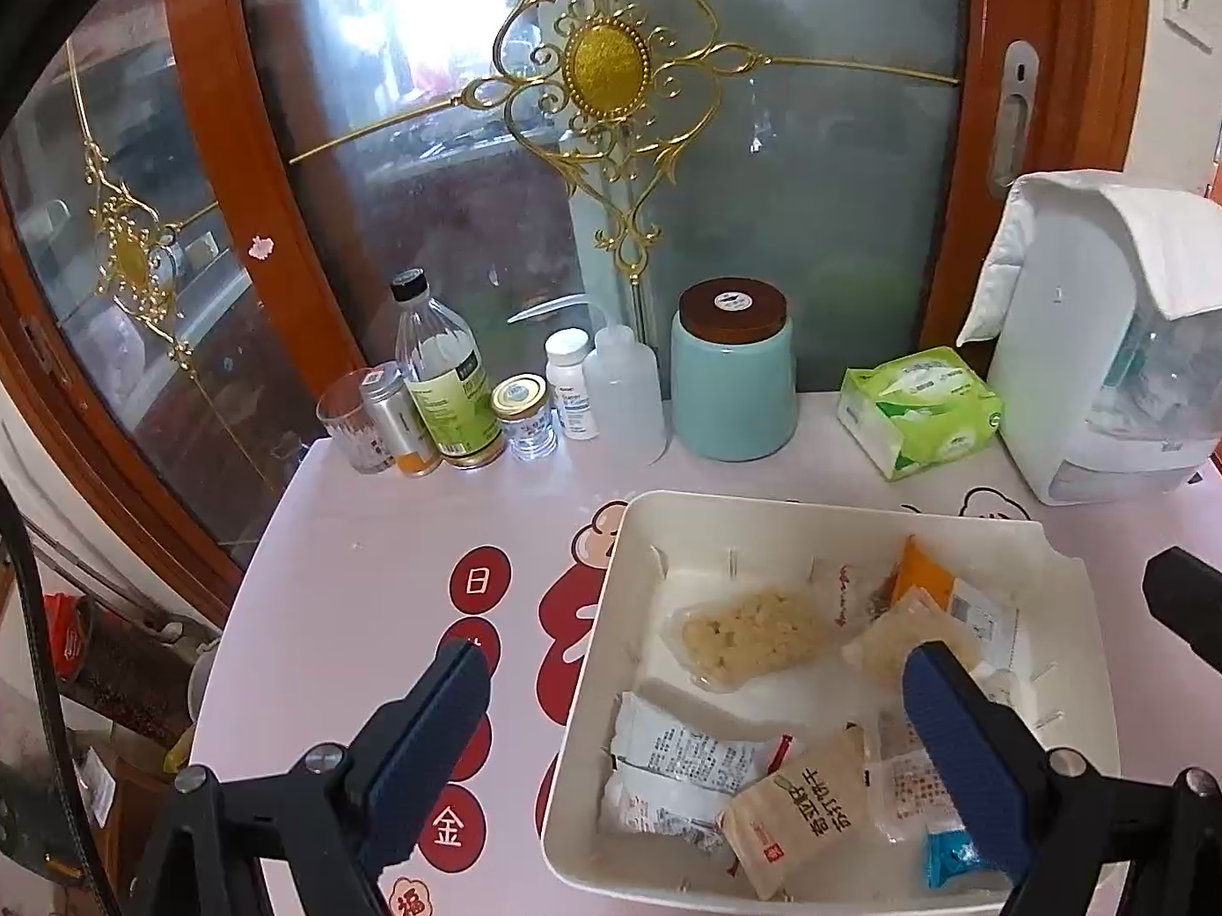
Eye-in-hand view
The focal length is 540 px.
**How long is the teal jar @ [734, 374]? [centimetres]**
My estimate is 16.1 centimetres.

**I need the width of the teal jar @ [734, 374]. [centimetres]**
10.3 centimetres

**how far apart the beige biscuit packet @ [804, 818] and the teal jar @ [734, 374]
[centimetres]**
About 31.5 centimetres, straight-line.

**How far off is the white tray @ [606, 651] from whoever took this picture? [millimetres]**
Close to 306 millimetres.

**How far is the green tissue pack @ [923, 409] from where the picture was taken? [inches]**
Close to 16.7 inches.

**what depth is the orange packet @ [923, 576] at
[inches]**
Close to 12.8 inches.

